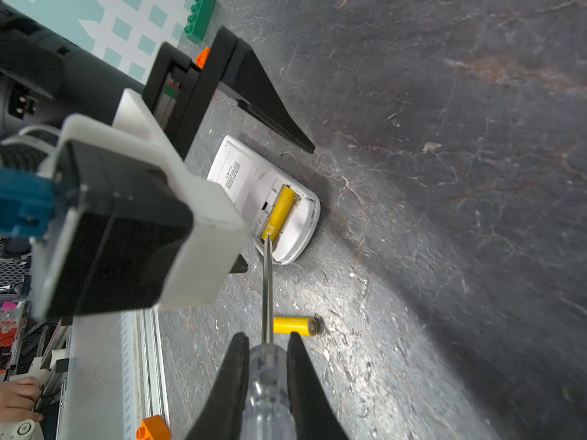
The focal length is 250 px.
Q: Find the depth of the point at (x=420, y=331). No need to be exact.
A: 5 in
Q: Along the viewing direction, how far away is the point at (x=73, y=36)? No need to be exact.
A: 17 in
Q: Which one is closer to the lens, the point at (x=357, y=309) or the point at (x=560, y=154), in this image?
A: The point at (x=560, y=154)
